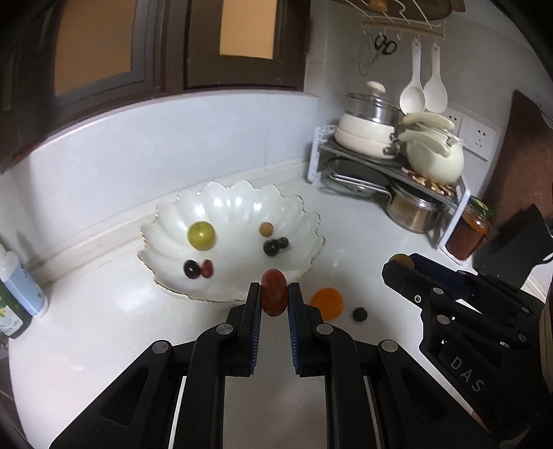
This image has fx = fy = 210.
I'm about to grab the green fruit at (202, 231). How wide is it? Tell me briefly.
Just about 0.046 metres.
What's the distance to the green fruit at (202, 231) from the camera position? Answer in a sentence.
I'd estimate 0.329 metres.
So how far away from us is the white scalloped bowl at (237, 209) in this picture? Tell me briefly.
About 0.422 metres from the camera.
